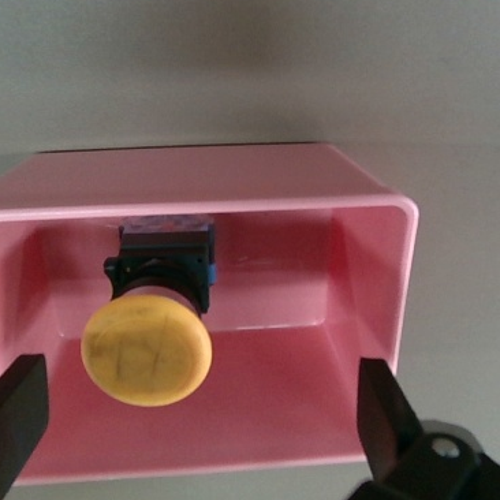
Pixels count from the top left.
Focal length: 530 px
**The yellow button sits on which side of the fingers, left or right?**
left

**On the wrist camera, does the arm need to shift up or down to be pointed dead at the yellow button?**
up

